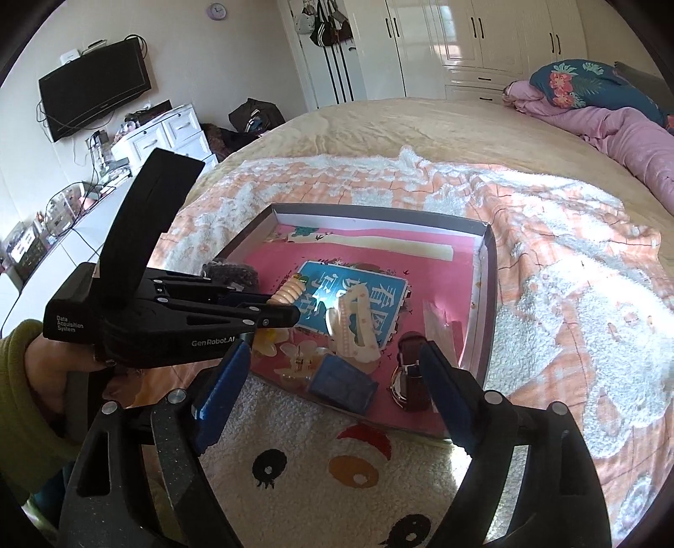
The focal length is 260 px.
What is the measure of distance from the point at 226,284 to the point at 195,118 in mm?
1656

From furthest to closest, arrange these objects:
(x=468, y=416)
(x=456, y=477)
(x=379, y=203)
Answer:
1. (x=379, y=203)
2. (x=456, y=477)
3. (x=468, y=416)

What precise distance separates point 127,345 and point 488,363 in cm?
20.3

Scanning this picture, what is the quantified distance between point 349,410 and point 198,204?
0.580m

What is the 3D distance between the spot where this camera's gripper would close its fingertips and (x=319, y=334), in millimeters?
105

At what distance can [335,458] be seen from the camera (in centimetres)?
15.4

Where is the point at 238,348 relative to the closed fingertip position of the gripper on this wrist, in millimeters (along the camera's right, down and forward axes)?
(-41, -7, -28)

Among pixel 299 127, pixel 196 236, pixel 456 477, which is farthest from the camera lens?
pixel 299 127

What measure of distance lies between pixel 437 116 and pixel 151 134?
147.5 centimetres

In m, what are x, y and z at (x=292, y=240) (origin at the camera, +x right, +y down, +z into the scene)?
(-0.057, -0.050, 0.351)

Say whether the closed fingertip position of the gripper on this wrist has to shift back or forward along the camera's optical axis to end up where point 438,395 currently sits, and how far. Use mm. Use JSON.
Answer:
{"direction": "back", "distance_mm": 43}

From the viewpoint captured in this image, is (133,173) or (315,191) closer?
(315,191)

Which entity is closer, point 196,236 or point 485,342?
point 485,342

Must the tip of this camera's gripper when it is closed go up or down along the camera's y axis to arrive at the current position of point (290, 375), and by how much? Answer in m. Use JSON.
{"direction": "down", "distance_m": 0.037}

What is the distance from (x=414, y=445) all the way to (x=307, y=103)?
3.703m

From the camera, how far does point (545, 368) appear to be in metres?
0.149

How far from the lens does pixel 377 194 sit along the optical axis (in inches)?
15.76

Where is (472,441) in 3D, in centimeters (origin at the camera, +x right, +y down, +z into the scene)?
(4.3, 5.1, 6.0)

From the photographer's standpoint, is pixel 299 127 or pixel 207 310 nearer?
pixel 207 310

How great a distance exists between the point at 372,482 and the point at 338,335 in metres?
0.117

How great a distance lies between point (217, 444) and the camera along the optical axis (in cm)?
17.1

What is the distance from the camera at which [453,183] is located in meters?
0.376

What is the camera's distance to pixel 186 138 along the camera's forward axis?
4.136ft

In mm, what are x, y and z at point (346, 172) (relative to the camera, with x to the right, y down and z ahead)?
(23, -209, 487)

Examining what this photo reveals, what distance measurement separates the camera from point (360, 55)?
1.806m

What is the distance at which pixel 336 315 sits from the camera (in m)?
0.213

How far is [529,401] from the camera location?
5.49 inches
